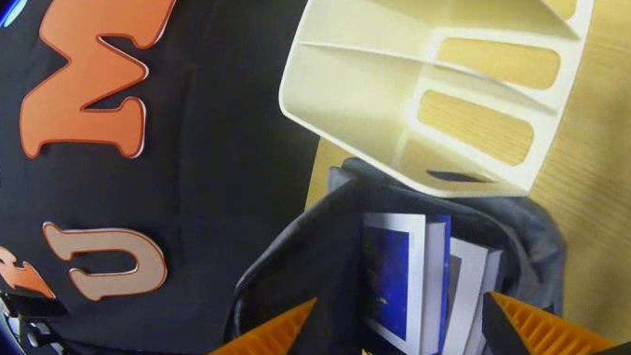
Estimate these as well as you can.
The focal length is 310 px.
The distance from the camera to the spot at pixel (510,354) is 7.8 cm.
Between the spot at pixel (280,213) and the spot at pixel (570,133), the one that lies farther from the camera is the spot at pixel (280,213).
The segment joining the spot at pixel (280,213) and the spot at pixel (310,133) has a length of 24.1 cm.
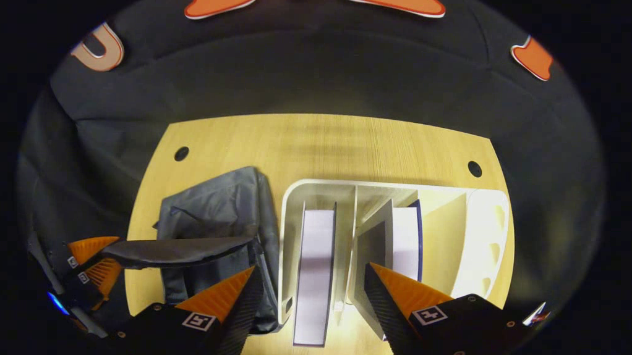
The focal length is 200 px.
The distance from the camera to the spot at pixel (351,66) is 33.4 cm.
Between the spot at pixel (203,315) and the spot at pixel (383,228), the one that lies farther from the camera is the spot at pixel (383,228).
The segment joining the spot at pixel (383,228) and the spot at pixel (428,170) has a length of 35.1 cm.
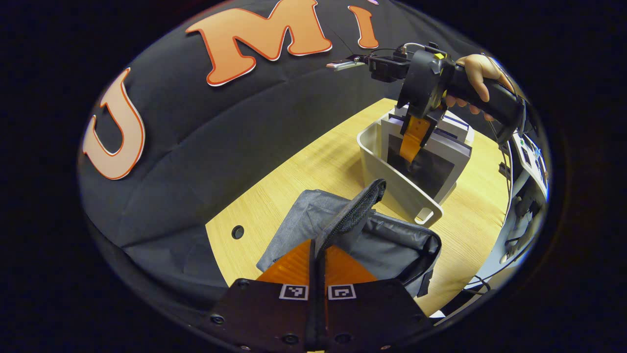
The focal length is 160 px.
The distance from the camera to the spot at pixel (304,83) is 40.8 cm.
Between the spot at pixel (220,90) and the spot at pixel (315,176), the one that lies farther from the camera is the spot at pixel (315,176).
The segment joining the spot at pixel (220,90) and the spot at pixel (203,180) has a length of 31.2 cm.
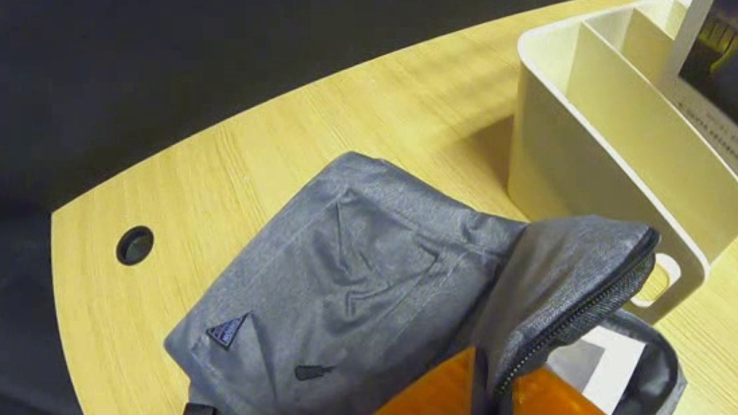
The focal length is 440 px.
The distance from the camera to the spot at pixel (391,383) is 33.0 cm.
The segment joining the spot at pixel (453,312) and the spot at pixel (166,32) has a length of 45.1 cm.
